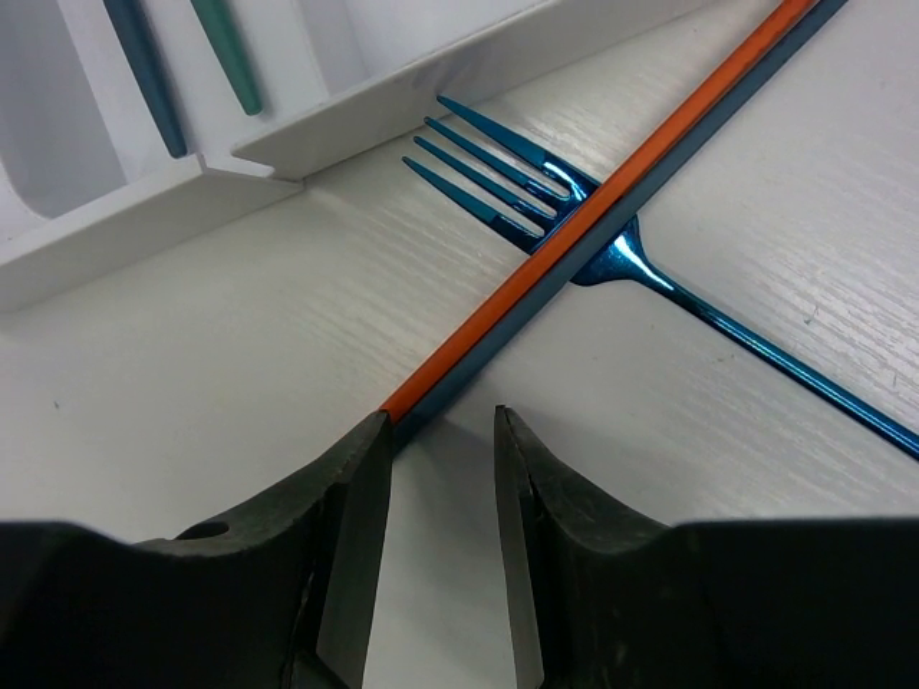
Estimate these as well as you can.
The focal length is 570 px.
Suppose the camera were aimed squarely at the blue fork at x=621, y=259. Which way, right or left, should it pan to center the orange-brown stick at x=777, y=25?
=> Right.
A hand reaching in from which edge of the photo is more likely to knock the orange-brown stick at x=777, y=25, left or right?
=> Right.
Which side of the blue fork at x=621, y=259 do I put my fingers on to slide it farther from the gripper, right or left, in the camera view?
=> Left.
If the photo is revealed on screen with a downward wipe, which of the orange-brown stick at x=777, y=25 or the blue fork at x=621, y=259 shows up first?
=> The orange-brown stick.
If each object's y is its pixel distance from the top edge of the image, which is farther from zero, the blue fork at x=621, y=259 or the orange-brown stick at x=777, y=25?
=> The blue fork.
